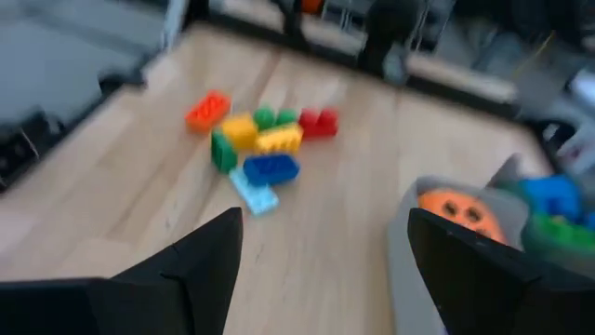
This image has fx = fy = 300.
Question: After mirroring the image top-to-bottom, is the orange brick @ (207, 112) on the left or right side?
Answer: Left

Question: Right or left: which direction should I push the orange brick @ (207, 112) to widen its gap from the photo's centre line?
Answer: Left

